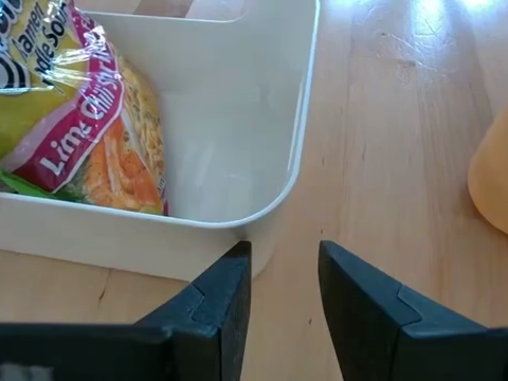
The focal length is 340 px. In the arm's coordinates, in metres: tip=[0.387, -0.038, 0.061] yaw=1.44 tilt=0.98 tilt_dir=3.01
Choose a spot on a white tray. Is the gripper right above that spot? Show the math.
White tray: at (228, 159)
Where the gripper would land: (273, 315)
Error right in the picture ≈ -0.024 m
Error up in the picture ≈ 0.090 m
Picture right, in the arm's axes = (cos(yaw), sin(yaw)) = (cos(1.44), sin(1.44)) = (0.130, 0.991)
Picture up, in the arm's axes = (-sin(yaw), cos(yaw)) = (-0.991, 0.130)
Move = error right × picture right + error up × picture up = -0.024 × (0.130, 0.991) + 0.090 × (-0.991, 0.130) = (-0.092, -0.012) m
New position = tip + move = (0.387, -0.038) + (-0.092, -0.012) = (0.295, -0.050) m
Length of the move = √((-0.092)² + (-0.012)²) = 0.093 m
Lined up (within 0.02 m)? 0.093 ≥ 0.02, so no
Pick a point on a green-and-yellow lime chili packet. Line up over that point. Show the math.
Green-and-yellow lime chili packet: at (37, 106)
Where the gripper would land: (273, 315)
Error right in the picture ≈ -0.087 m
Error up in the picture ≈ 0.050 m
Picture right, in the arm's axes = (cos(yaw), sin(yaw)) = (cos(1.44), sin(1.44)) = (0.130, 0.991)
Picture up, in the arm's axes = (-sin(yaw), cos(yaw)) = (-0.991, 0.130)
Move = error right × picture right + error up × picture up = -0.087 × (0.130, 0.991) + 0.050 × (-0.991, 0.130) = (-0.061, -0.080) m
New position = tip + move = (0.387, -0.038) + (-0.061, -0.080) = (0.326, -0.118) m
Length of the move = √((-0.061)² + (-0.080)²) = 0.101 m
Lined up before moving (within 0.02 m)? 0.101 ≥ 0.02, so no
